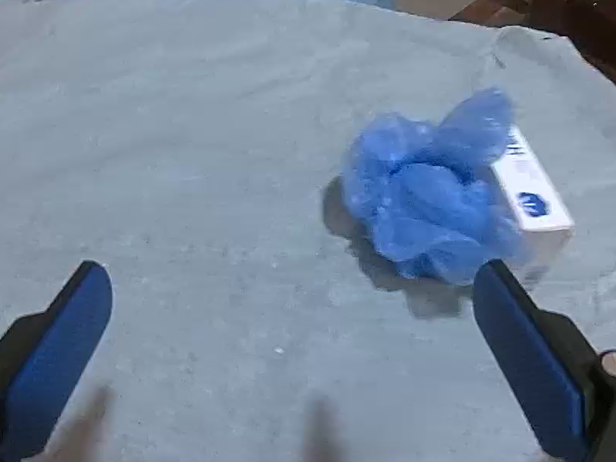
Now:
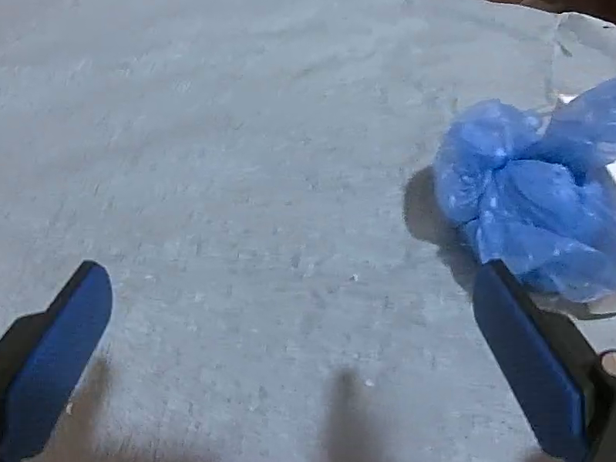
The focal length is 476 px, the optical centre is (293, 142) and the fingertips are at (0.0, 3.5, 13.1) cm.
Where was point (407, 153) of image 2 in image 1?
[330, 162]
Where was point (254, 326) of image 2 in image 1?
[188, 304]
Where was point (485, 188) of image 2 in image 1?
[382, 189]
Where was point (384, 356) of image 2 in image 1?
[293, 330]
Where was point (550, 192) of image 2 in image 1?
[435, 191]
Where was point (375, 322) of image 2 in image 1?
[288, 302]
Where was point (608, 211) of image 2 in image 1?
[487, 206]
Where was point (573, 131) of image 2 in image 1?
[455, 137]
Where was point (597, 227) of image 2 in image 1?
[476, 220]
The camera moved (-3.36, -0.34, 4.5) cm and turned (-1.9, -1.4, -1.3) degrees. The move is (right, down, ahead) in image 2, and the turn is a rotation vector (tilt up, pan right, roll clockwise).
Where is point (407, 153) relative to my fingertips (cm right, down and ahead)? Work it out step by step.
Same point in image 1: (330, 162)
Lens distortion: small
Without the rotation = (330, 162) rotated by (1.9, 1.4, 1.3) degrees = (341, 147)
Disparity in x = 341 - 407 = -66 px
Pixels from centre = 341 - 293 = 48 px
Depth = (focal length × move right - pixels from centre × move ahead) / disparity = (476 × (-3.36) - 48 × 4.5) / (-66) = (-1599.36 - 216) / (-66) = -1815.36 / (-66) = 27.5 cm
Right of the camera = (x - centre x) × depth / focal length = (407 - 293) × 27.5 / 476 = 6.6 cm
Down from the camera = (y - centre y) × depth / focal length = (153 - 142) × 27.5 / 476 = 0.6 cm
From the fingertips = (right, down, depth) - fingertips = (6.6, 0.6, 27.5) - (0.0, 3.5, 13.1) = (6.6, -2.9, 14.4) cm
Is that point where the fingertips would close? no
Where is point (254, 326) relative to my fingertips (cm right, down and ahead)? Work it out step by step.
Same point in image 1: (188, 304)
Lens distortion: too large to triangulate
Estimated depth ≈ 19.0 cm
Right of the camera ≈ -1.7 cm
Down from the camera ≈ 7.8 cm
From the fingertips = (right, down, depth) - fingertips = (-1.7, 7.8, 19.0) - (0.0, 3.5, 13.1) = (-1.7, 4.3, 5.9) cm
Is that point where the fingertips would close? no
